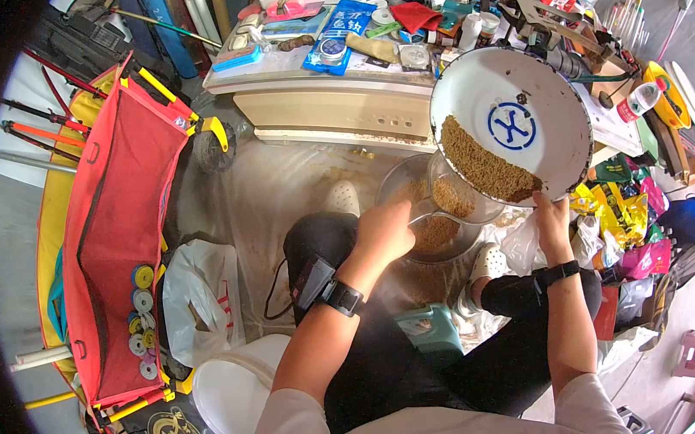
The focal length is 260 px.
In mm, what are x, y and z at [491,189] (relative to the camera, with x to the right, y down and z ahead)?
(250, -50, 412)

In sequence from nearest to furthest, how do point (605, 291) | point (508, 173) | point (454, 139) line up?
point (508, 173) < point (454, 139) < point (605, 291)

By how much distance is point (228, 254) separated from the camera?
0.868 metres

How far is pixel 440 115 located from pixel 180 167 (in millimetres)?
1125

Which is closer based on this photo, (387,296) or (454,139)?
(454,139)

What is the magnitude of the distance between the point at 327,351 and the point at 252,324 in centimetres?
66.2

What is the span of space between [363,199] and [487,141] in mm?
559

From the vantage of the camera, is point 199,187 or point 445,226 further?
point 199,187

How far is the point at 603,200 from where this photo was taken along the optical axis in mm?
677

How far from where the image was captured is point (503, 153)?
0.382m

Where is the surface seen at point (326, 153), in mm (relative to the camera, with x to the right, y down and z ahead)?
(-80, -231, 945)

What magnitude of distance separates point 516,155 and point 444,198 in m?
0.187

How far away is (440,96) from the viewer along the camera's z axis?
1.263 ft

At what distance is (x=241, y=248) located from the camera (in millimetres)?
924

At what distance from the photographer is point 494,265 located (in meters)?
0.742

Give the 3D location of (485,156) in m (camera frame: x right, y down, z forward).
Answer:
(0.238, -0.110, 0.409)

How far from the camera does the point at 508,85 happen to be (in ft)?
0.992

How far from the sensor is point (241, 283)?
888 millimetres

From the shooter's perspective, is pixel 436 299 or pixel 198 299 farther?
pixel 436 299

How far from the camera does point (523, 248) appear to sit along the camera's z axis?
1.126ft

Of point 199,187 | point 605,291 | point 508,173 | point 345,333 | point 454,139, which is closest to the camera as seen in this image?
point 345,333

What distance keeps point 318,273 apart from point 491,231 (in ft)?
2.330

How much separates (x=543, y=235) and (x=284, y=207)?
0.807 m
